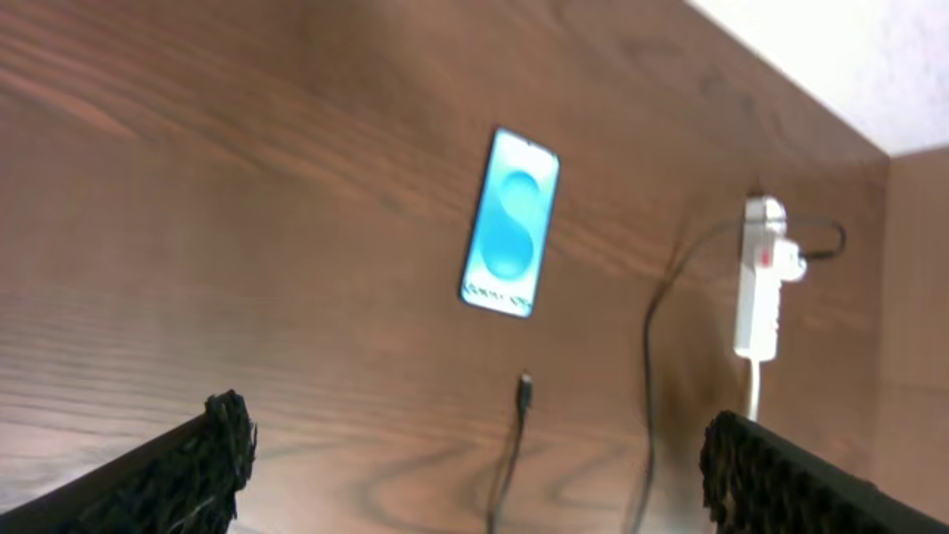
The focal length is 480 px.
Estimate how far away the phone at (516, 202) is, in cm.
43.8
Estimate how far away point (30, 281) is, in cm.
27.0
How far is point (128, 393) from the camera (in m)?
0.292
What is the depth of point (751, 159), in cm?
65.0
